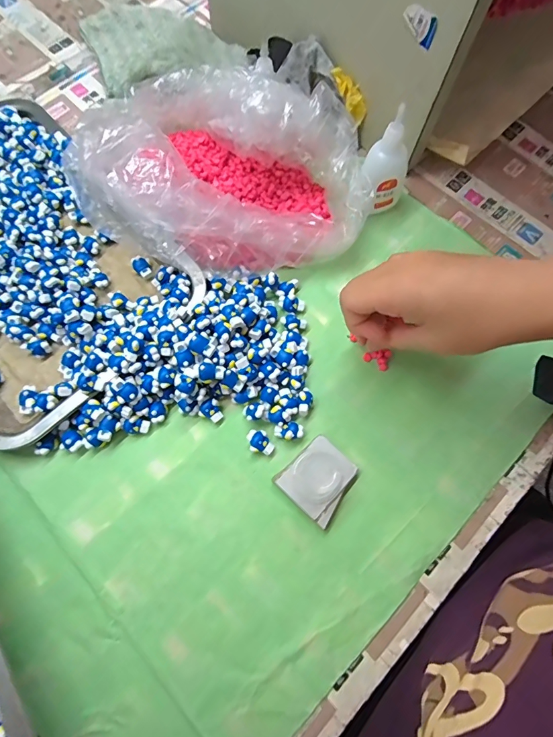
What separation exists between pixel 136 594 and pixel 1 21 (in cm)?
62.6

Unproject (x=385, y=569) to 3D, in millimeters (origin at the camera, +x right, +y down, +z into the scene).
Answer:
(76, 140, 273)

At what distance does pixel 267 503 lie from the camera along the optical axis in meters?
0.289

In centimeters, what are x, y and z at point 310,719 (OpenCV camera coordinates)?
(2.2, 22.3, 24.9)

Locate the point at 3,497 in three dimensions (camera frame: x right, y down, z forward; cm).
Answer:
(-20.0, 9.4, 28.7)

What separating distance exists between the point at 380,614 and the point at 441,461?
117 millimetres

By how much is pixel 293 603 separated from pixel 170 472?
0.126 meters

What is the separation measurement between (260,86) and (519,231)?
26.3 centimetres

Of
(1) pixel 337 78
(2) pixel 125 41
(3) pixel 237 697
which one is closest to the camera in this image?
(3) pixel 237 697

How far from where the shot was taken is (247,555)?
277 mm

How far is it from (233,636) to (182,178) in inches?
12.92

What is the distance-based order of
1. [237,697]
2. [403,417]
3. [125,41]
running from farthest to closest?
[125,41], [403,417], [237,697]

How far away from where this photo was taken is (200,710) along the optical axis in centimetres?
25.0

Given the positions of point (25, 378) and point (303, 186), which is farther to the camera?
point (303, 186)

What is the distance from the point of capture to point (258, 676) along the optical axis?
254 mm

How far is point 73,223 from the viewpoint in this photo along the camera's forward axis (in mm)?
358

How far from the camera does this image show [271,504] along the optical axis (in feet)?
0.949

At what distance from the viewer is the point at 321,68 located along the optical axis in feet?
1.162

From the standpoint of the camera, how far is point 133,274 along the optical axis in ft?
1.140

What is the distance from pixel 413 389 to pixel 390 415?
29 mm

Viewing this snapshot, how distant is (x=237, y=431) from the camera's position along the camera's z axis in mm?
305

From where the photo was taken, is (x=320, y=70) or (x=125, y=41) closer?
(x=320, y=70)

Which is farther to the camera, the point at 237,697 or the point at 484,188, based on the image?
the point at 484,188
